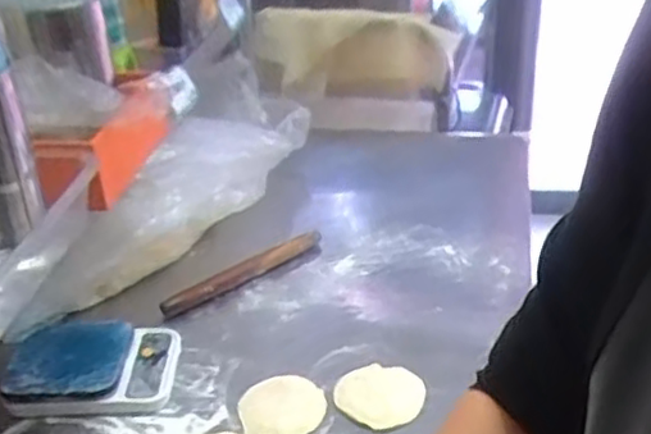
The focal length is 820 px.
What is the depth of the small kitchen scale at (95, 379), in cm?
94.0
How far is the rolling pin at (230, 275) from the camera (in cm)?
111.2
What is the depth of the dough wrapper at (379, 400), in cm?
91.0
